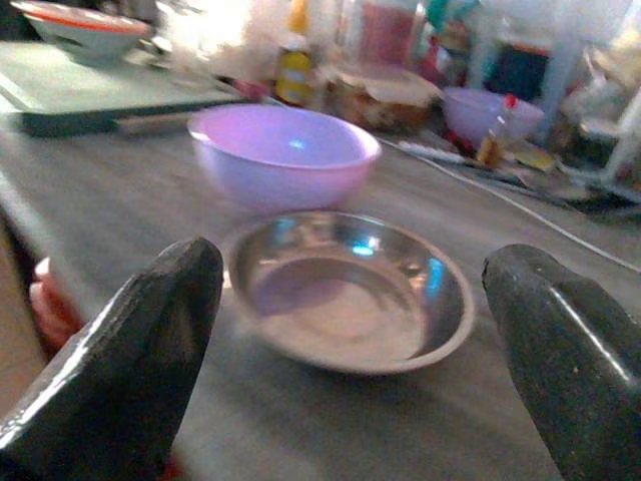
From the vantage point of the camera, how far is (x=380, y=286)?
0.25 meters

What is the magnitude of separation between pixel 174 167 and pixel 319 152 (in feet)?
0.45

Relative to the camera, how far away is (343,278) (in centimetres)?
25.6

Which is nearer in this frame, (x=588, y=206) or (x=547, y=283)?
(x=547, y=283)

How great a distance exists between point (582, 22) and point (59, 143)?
2.261 ft

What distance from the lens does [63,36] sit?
56.3 centimetres

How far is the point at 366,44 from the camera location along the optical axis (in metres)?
0.60

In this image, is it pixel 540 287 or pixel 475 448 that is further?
pixel 475 448

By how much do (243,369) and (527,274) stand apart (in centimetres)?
14.5

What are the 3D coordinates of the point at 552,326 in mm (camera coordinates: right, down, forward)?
(40, 16, 70)

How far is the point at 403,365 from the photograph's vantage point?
16.9cm

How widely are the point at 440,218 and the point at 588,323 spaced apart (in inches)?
12.22

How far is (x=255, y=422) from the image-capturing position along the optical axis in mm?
169

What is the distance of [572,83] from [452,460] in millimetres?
628

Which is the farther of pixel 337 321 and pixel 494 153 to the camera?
pixel 494 153

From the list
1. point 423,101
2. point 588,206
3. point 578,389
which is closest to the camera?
point 578,389

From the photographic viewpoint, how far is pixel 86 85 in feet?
1.66

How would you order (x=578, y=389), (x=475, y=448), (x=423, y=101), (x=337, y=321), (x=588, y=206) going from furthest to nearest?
1. (x=423, y=101)
2. (x=588, y=206)
3. (x=337, y=321)
4. (x=475, y=448)
5. (x=578, y=389)

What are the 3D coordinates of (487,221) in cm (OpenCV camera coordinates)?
(15.5, -1.2, 37.6)

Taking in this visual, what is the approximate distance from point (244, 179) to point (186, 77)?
1.461ft

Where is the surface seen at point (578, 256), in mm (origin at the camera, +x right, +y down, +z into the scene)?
(218, 18, 343)

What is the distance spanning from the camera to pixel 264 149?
0.35 m

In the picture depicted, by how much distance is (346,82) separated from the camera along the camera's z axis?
1.869 ft
